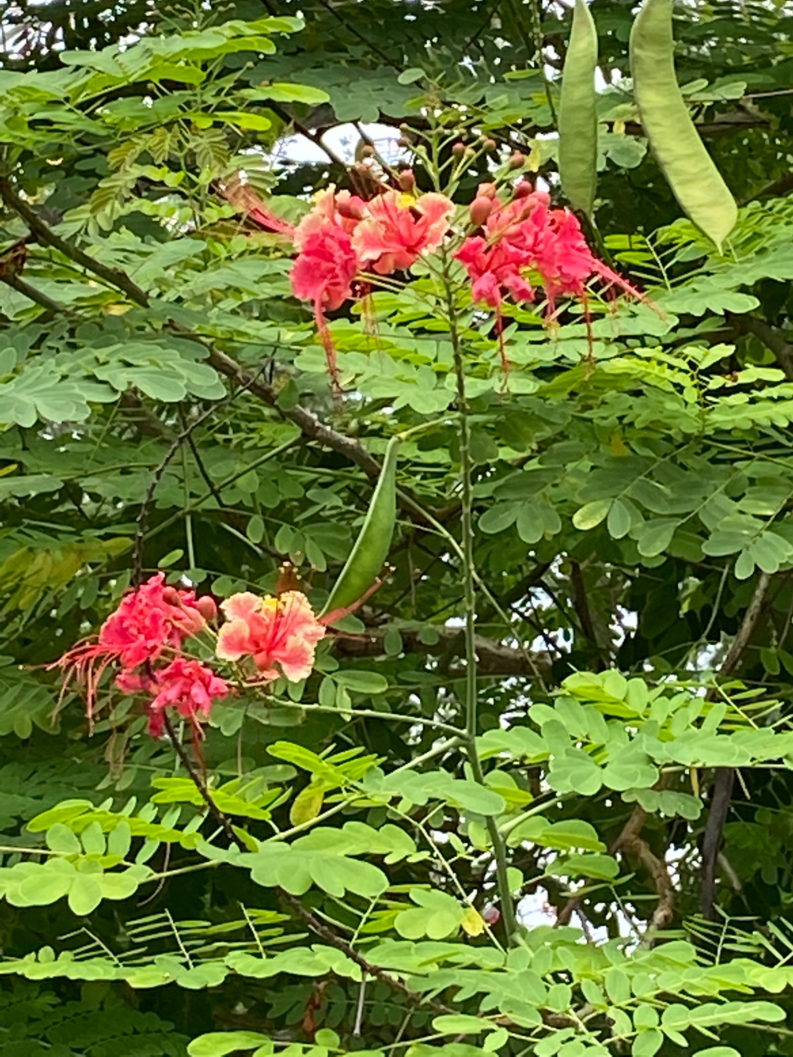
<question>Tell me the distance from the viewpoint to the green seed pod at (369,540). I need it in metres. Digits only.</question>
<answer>0.875</answer>
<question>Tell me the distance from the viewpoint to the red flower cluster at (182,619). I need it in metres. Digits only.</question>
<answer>0.897</answer>
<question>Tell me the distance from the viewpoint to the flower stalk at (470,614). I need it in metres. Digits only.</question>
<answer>0.885</answer>
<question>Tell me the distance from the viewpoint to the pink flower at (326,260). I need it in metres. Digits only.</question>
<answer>0.895</answer>
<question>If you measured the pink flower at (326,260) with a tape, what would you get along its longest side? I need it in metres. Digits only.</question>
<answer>0.084</answer>
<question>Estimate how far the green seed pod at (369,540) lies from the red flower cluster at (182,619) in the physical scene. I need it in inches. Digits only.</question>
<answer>3.5</answer>
